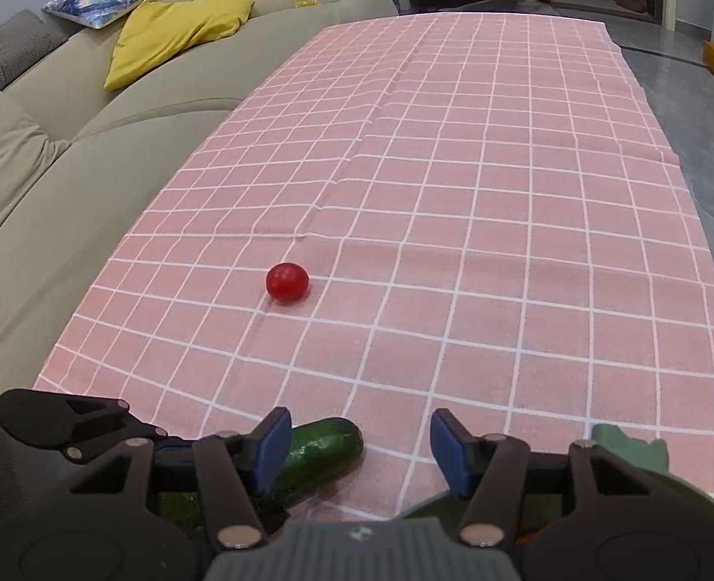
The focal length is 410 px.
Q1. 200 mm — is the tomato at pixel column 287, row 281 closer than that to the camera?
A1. no

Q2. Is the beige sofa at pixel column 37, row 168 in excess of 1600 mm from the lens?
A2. no

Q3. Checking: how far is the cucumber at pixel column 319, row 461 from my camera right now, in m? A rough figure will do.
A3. Estimated at 0.20 m.

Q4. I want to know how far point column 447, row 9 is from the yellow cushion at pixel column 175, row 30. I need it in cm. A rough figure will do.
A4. Around 149 cm, point to point.

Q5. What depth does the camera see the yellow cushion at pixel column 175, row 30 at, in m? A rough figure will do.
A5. 0.97 m, roughly.

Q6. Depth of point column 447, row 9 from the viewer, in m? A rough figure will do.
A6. 1.80 m.

